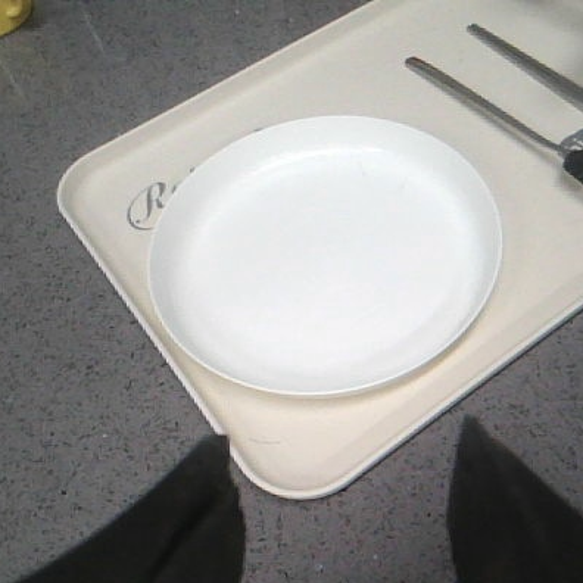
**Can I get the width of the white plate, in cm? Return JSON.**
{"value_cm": 18.2}

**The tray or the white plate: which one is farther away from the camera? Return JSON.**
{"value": "white plate"}

